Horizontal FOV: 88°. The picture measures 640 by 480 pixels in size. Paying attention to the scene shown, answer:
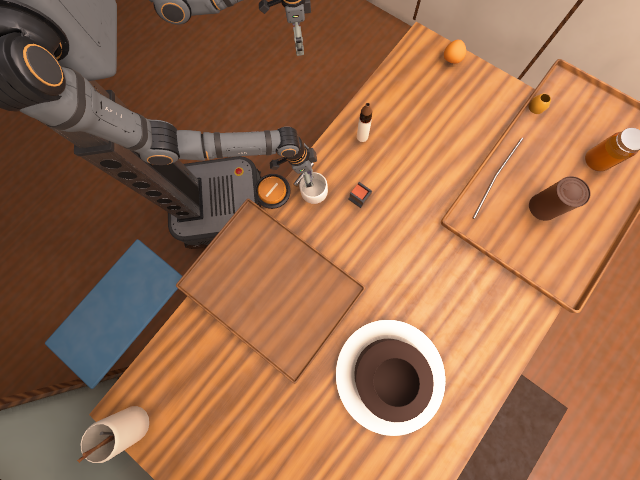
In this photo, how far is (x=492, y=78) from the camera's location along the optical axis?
1.204 metres

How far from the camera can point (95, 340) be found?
40.41 inches

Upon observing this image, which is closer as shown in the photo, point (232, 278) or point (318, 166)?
point (232, 278)

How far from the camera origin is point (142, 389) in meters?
1.012

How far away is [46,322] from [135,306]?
47.73 inches

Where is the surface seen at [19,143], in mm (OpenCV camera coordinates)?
(-1867, -600, 2065)

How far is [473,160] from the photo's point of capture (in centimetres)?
113.6

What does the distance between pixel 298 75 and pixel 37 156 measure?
168.3cm

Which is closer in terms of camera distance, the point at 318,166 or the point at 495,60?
the point at 318,166

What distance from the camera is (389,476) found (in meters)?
0.935

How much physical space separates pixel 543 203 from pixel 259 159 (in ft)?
4.810

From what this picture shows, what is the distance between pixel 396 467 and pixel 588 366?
1.333m

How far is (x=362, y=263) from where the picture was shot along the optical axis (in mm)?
1072

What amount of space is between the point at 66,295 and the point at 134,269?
1.132 meters

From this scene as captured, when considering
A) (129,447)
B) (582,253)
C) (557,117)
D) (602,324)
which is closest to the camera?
(129,447)

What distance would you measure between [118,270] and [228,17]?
6.412 feet

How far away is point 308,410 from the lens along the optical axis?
981mm

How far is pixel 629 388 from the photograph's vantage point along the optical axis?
1628 millimetres

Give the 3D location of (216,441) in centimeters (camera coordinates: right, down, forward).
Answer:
(-30.3, 58.9, 97.2)

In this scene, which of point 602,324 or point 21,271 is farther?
point 21,271

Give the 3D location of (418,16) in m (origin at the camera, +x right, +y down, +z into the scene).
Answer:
(0.610, -1.384, 2.058)

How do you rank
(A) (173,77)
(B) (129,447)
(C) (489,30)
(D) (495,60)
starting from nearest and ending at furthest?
(B) (129,447)
(C) (489,30)
(D) (495,60)
(A) (173,77)

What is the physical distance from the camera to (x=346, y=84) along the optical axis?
2.070m
